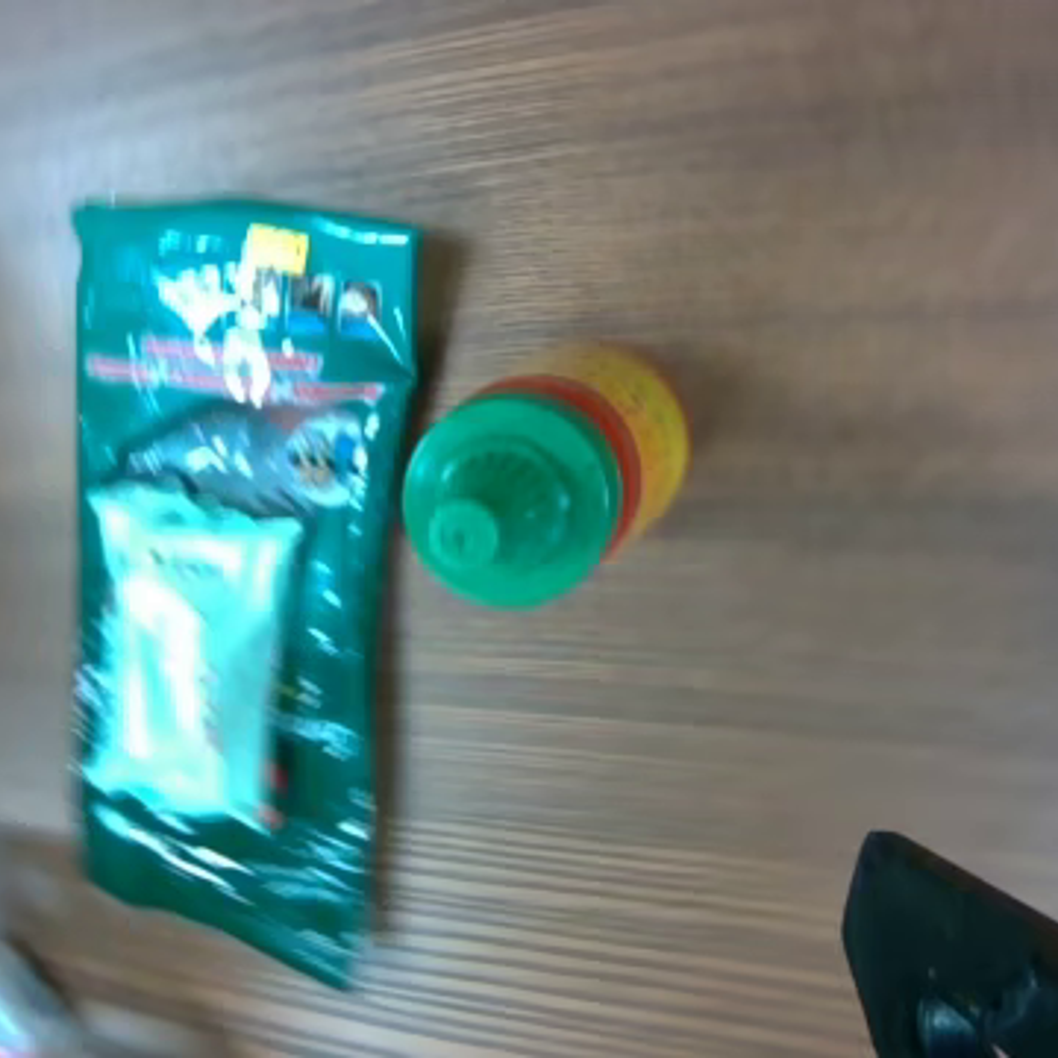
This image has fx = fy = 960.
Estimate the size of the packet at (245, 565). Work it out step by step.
Actual size ≈ 28.7 cm
Endpoints: (245, 204), (245, 941)
Apparent size = 941 − 204 = 737 px
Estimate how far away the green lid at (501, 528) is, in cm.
18.1
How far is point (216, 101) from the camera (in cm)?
34.6
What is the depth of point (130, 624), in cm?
33.7
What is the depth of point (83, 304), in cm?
35.7
